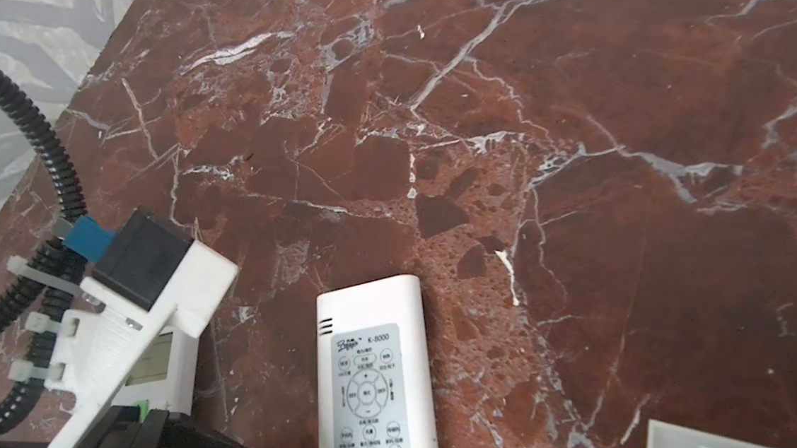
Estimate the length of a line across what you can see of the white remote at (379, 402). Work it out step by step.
Actual size: about 5.2 cm
Edge pixels: (319, 409), (431, 397)
Apparent size = sqrt((431 - 319)^2 + (409 - 397)^2) = 113 px
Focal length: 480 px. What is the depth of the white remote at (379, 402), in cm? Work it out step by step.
Depth = focal length * actual size / apparent size = 480 * 5.2 / 113 = 22.1 cm
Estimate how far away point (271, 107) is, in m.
0.35
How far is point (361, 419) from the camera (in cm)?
21.1
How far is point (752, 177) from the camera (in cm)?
19.2
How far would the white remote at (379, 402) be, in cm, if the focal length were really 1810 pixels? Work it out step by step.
Depth = focal length * actual size / apparent size = 1810 * 5.2 / 113 = 83.3 cm
